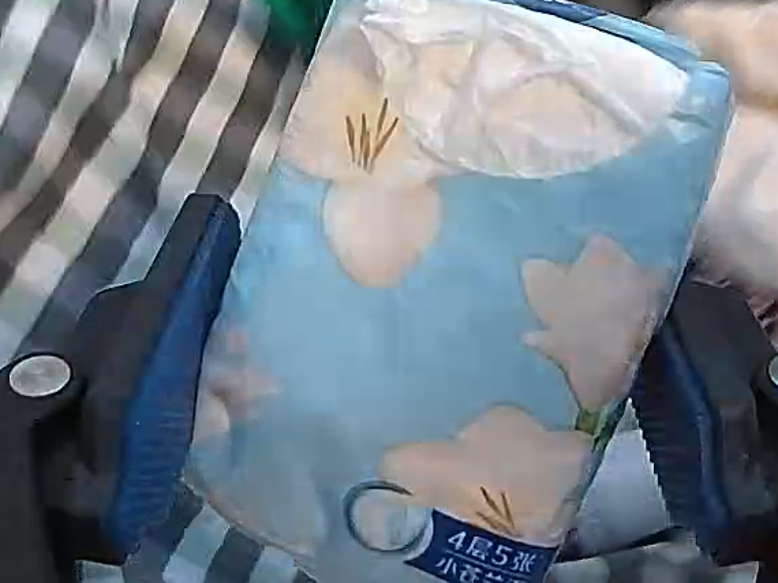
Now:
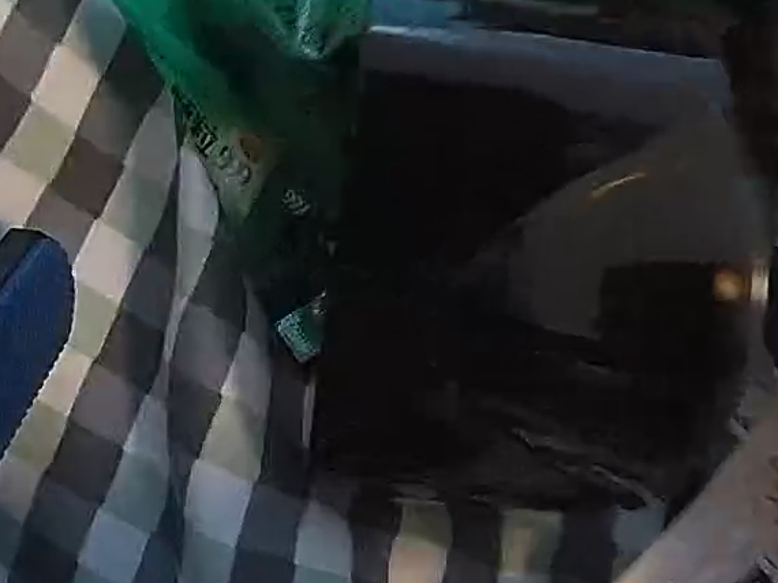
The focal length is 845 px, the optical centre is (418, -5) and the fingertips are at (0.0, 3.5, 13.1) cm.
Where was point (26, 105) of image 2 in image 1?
[215, 69]
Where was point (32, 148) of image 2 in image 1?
[221, 91]
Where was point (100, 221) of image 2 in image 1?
[265, 129]
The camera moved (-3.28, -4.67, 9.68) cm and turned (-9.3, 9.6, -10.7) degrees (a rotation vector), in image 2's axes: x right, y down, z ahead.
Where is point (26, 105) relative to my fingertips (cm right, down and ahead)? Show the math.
Same point in image 1: (215, 69)
Lens distortion: noticeable, but triangulation still works here
Without the rotation = (215, 69) rotated by (9.3, -9.6, 10.7) degrees = (59, -123)
Shift in y = -123 − 105 = -228 px
Pixels from centre = -123 − (-5) = -118 px
Depth = (focal length × move down − pixels from centre × move ahead) / shift = (845 × (-4.67) − (-118) × 9.68) / (-228) = (-3946.15 − (-1142.24)) / (-228) = -2803.91 / (-228) = 12.3 cm
Right of the camera ≈ -6.2 cm
Down from the camera ≈ 1.8 cm
Offset = (right, down, depth) − fingertips = (-6.2, 1.8, 12.3) − (0.0, 3.5, 13.1) = (-6.2, -1.7, -0.8) cm
Between the fingers? no
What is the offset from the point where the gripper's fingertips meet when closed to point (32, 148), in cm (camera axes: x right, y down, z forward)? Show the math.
Same point in image 1: (221, 91)
Lens distortion: noticeable, but triangulation still works here
Without the rotation = (221, 91) rotated by (9.3, -9.6, 10.7) degrees = (63, -99)
Shift in y = -99 − 148 = -247 px
Pixels from centre = -99 − (-5) = -94 px
Depth = (focal length × move down − pixels from centre × move ahead) / shift = (845 × (-4.67) − (-94) × 9.68) / (-247) = (-3946.15 − (-909.92)) / (-247) = -3036.23 / (-247) = 12.3 cm
Right of the camera ≈ -6.2 cm
Down from the camera ≈ 2.4 cm
Offset = (right, down, depth) − fingertips = (-6.2, 2.4, 12.3) − (0.0, 3.5, 13.1) = (-6.2, -1.1, -0.8) cm
Between the fingers? no
